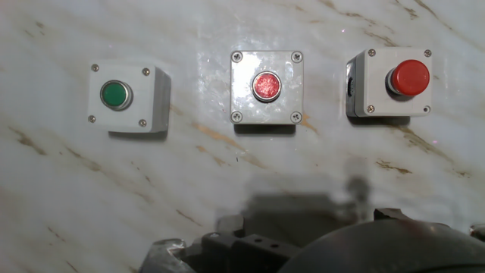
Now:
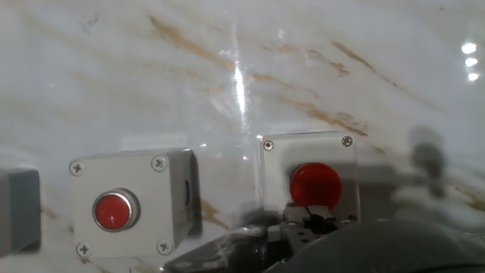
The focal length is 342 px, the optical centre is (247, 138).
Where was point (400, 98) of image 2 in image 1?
[454, 39]
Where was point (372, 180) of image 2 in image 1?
hidden
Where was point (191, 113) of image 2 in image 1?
[295, 38]
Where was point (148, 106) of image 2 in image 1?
[263, 30]
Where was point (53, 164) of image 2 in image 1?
[184, 70]
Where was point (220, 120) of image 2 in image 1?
[317, 45]
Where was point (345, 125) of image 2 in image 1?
hidden
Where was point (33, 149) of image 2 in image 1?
[169, 57]
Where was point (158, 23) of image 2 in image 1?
out of view
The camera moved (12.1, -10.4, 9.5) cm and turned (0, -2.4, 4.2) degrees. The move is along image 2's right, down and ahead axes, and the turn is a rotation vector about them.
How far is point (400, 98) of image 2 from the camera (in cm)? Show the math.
Same point in image 1: (454, 39)
Lens distortion: small
With the camera's turn undone = (454, 39) rotated by (0, 2.4, -4.2) degrees = (466, 21)
Shift in y = 21 - 98 = -77 px
Pixels from centre = 21 - 138 = -117 px
Depth = (focal length · move down - pixels from centre · move ahead) / shift = (342 · (-10.4) - (-117) · 9.5) / (-77) = (-3556.8 - (-1111.5)) / (-77) = -2445.3 / (-77) = 31.8 cm
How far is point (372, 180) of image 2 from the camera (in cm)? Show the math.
Same point in image 1: hidden, so can't triangulate
Depth by eye ≈ 32.1 cm
